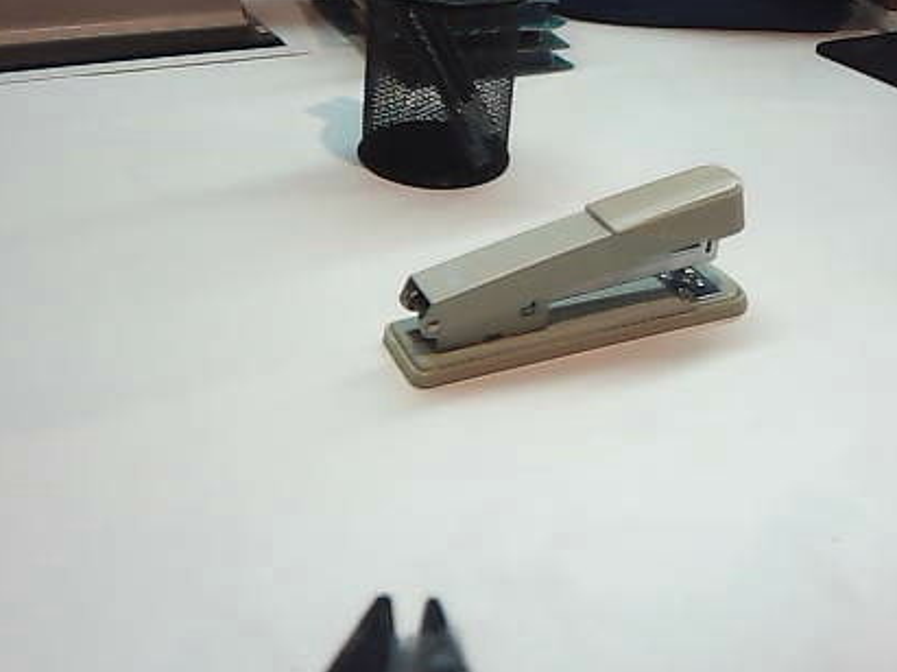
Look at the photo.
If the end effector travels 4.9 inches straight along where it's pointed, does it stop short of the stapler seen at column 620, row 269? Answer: yes
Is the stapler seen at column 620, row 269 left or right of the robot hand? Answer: right
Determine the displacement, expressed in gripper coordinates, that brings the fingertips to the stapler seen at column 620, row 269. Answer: 2.1 inches to the right, 4.8 inches down and 10.8 inches forward
